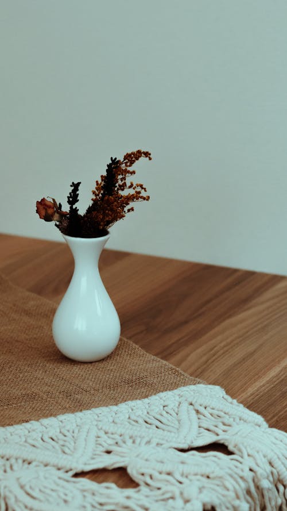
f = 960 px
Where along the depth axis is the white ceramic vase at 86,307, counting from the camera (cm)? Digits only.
109.8
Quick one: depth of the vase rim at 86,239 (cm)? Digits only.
107.8
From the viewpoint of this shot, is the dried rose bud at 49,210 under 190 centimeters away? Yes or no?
Yes.
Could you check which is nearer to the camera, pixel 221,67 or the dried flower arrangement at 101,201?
dried flower arrangement at 101,201
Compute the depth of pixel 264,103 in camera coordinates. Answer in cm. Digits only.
141.1
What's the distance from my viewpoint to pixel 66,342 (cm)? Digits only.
110.1
